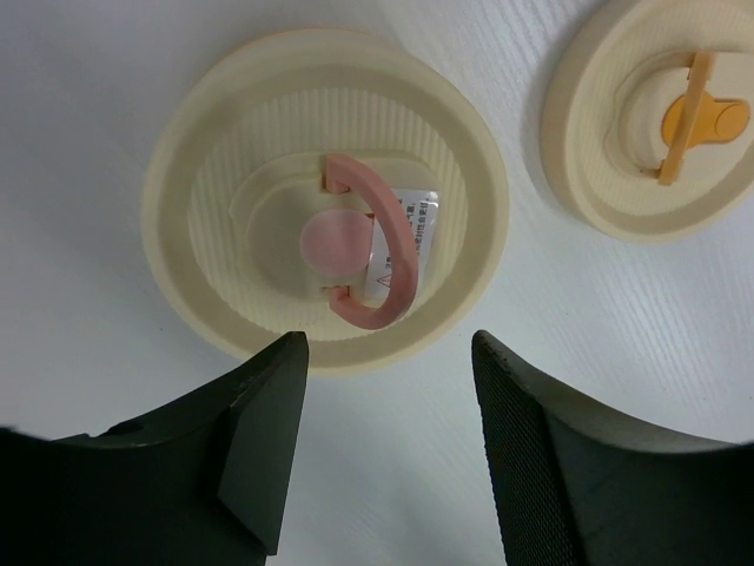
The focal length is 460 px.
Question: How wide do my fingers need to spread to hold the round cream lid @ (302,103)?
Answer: About 11.3 cm

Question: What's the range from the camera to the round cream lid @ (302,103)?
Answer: About 13.1 cm

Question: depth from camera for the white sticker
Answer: About 14.6 cm

